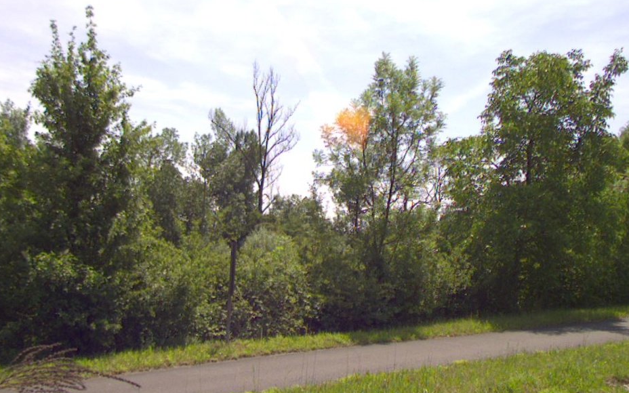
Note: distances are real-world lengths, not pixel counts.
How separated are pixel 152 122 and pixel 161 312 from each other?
369cm

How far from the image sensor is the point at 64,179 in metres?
11.4

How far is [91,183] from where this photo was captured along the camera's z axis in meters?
12.2

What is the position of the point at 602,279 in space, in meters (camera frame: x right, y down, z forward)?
(7.92, 2.28, 19.46)

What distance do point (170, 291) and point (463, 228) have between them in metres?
9.53

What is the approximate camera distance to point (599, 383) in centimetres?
763

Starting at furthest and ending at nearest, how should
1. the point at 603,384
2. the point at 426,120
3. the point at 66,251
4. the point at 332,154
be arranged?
the point at 332,154
the point at 426,120
the point at 66,251
the point at 603,384

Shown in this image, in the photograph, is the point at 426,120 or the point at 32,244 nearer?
the point at 32,244

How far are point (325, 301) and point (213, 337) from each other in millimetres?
2894

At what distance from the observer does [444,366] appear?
914 cm

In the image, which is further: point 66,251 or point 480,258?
point 480,258

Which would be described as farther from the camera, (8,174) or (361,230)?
(361,230)

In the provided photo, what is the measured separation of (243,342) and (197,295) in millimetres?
2180

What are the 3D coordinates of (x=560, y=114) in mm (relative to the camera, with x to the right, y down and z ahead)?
(6233, -1954, 18174)

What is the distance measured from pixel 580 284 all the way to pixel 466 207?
14.2 ft

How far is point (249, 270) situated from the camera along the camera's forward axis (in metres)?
14.0

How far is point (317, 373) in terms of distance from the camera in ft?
31.4

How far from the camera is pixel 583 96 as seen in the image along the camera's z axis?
60.3 feet

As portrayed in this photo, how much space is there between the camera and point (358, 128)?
17.1 metres

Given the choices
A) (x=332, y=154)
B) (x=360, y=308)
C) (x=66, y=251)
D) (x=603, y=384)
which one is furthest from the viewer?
(x=332, y=154)

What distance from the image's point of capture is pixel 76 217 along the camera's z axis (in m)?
11.4

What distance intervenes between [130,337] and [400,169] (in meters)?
7.88

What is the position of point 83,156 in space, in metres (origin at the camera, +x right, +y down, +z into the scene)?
(-3.97, -0.66, 11.30)
